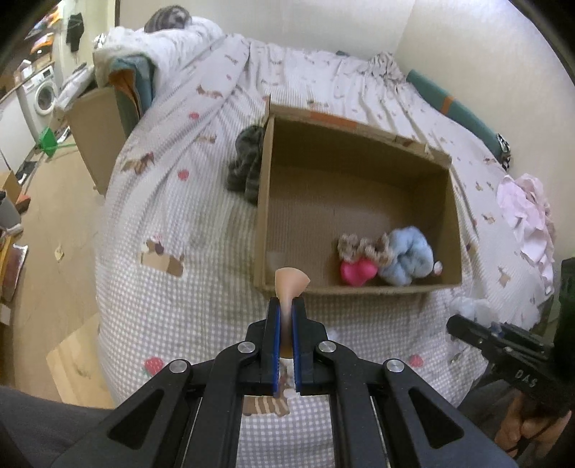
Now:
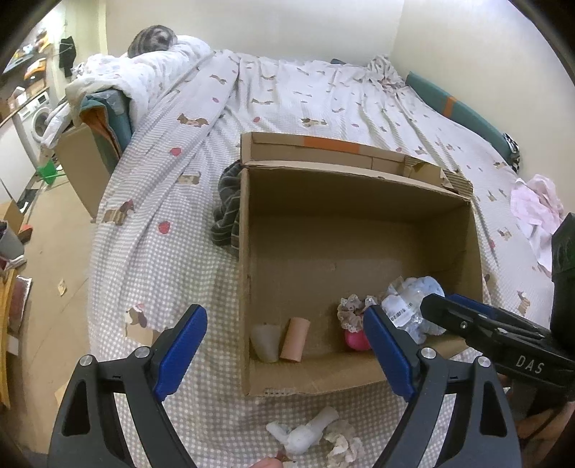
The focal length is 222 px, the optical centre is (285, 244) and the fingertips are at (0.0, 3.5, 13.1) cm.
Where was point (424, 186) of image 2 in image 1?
[410, 151]
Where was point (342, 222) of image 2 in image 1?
[342, 178]
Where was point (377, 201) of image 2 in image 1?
[371, 159]
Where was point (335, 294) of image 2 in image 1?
[335, 234]
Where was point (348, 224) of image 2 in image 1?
[346, 181]
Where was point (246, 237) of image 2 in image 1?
[267, 176]
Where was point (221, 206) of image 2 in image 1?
[236, 159]
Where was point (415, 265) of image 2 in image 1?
[403, 222]
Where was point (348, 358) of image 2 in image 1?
[343, 286]
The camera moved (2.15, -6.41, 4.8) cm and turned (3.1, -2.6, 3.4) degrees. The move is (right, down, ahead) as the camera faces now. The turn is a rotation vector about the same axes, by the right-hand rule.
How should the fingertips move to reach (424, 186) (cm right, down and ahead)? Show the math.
In image 1: (410, 151)
Lens distortion: too large to triangulate
Estimated depth ≈ 20.0 cm
Right of the camera ≈ 15.2 cm
Down from the camera ≈ -6.3 cm
From the fingertips = (right, down, depth) − fingertips = (15.2, -6.3, 20.0) − (0.0, 3.5, 13.1) = (15.2, -9.8, 6.9) cm
Is that point where the fingertips would close? no
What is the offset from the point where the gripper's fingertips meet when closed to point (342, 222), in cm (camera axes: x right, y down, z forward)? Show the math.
In image 1: (342, 178)
Lens distortion: too large to triangulate
Estimated depth ≈ 28.8 cm
Right of the camera ≈ 7.7 cm
Down from the camera ≈ -3.0 cm
From the fingertips = (right, down, depth) − fingertips = (7.7, -3.0, 28.8) − (0.0, 3.5, 13.1) = (7.7, -6.5, 15.7) cm
Is that point where the fingertips would close? no
